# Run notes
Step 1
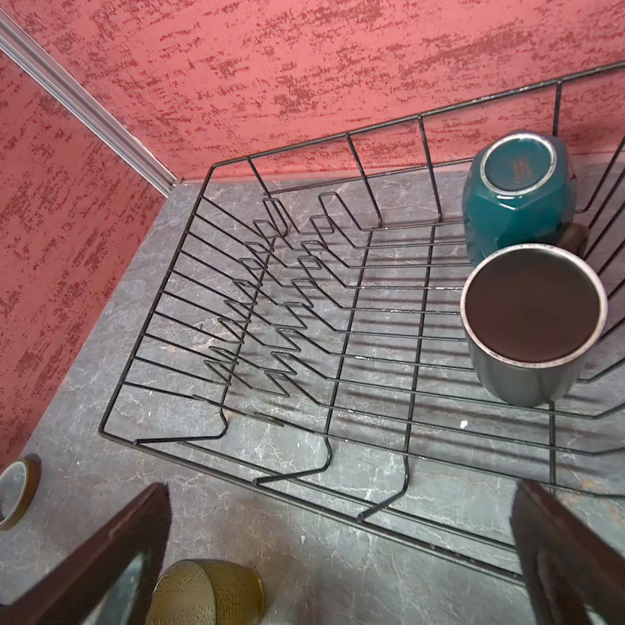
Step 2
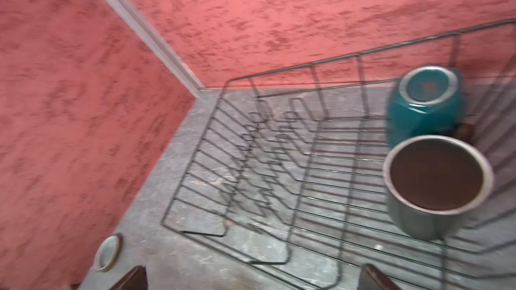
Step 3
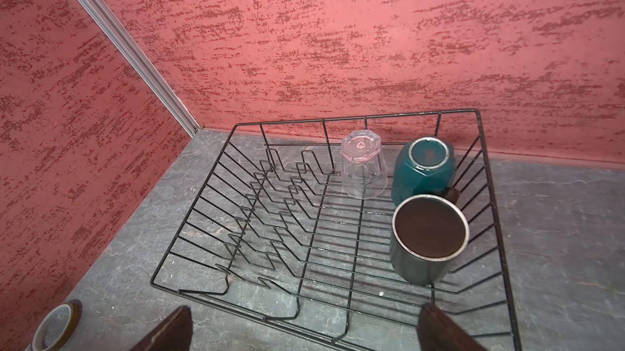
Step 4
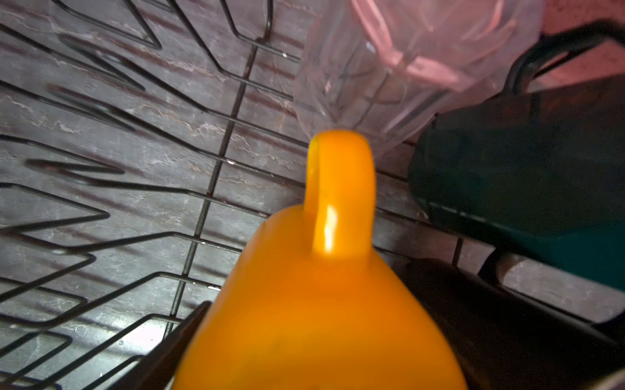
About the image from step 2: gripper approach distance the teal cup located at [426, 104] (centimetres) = 16.5
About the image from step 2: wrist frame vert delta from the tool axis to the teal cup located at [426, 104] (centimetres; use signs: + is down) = -2.8
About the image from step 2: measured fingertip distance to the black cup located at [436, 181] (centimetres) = 21.5
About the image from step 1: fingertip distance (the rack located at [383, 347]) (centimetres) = 29.0
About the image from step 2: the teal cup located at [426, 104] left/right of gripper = right
